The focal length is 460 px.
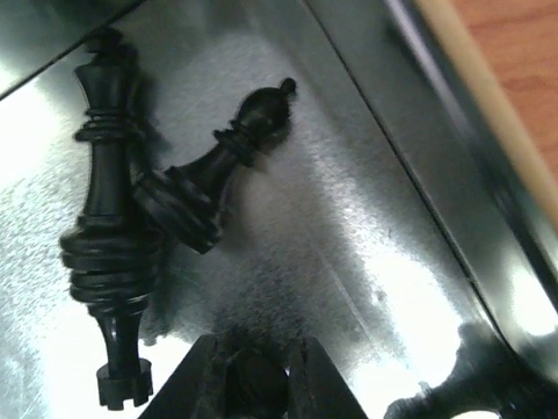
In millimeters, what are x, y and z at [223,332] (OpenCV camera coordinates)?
(-13, 28, 104)

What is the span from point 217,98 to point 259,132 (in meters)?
0.015

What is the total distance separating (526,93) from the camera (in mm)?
97

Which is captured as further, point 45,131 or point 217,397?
point 45,131

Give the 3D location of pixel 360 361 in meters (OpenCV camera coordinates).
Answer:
(0.018, 0.034, 0.104)

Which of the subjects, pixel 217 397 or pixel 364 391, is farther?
pixel 364 391

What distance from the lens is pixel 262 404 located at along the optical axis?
91mm

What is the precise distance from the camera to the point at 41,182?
100mm

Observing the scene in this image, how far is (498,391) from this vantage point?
0.101m

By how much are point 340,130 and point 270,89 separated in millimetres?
17

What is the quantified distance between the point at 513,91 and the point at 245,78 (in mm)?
57

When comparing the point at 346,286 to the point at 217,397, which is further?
the point at 346,286

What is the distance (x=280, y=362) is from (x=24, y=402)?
63mm

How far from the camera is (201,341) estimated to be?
0.084 metres

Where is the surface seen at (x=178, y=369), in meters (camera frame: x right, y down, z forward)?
(-0.016, 0.025, 0.072)

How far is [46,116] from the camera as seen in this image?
0.319 feet

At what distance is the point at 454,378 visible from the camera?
0.103 m

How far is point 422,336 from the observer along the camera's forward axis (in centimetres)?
10.2

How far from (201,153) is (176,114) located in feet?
0.033

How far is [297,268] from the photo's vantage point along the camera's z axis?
0.102 metres
